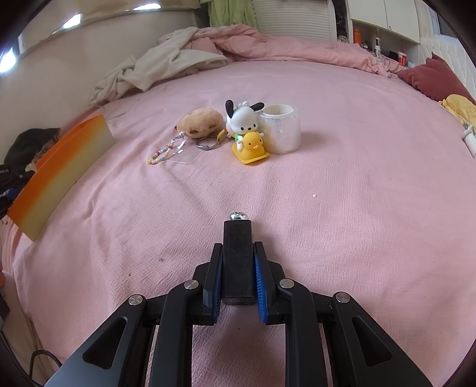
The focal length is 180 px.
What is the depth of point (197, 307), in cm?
6.3
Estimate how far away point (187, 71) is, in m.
0.630
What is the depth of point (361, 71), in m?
0.500
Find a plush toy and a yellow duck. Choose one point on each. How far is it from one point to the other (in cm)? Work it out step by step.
Plush toy: pixel (200, 123), depth ≈ 18.4 cm
Yellow duck: pixel (253, 151), depth ≈ 15.8 cm
Difference in the image plane ≈ 6.8 cm
Depth difference = 18.4 - 15.8 = 2.6 cm
Total distance = √(difference in the image plane² + depth difference²) = √(6.8² + 2.6²) = 7.3 cm
